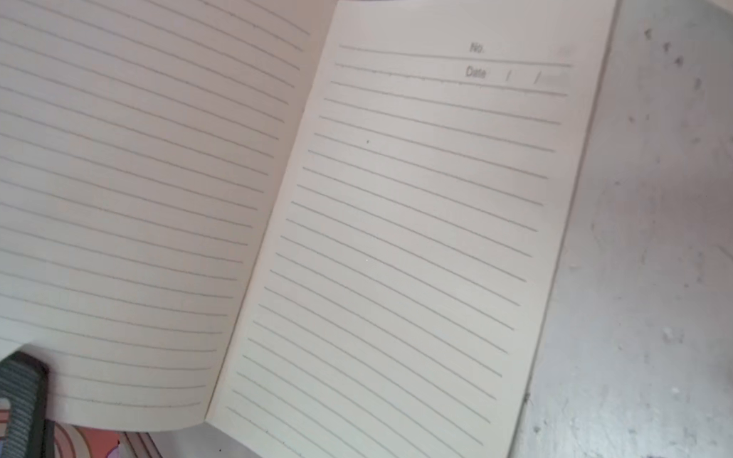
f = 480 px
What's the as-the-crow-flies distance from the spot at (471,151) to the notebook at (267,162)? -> The segment joining the spot at (471,151) and the notebook at (267,162) has a length of 118 mm.
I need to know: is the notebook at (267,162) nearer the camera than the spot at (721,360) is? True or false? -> False.
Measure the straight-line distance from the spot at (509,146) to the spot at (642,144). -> The straight-line distance between the spot at (509,146) and the spot at (642,144) is 46 mm.
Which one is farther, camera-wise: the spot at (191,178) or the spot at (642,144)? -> Depth comparison of the spot at (191,178) and the spot at (642,144): the farther is the spot at (191,178).
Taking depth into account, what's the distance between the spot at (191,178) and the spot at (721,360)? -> The spot at (191,178) and the spot at (721,360) sit about 216 mm from each other.
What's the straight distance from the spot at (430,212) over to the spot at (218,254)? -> Going straight from the spot at (430,212) to the spot at (218,254) covers 116 mm.
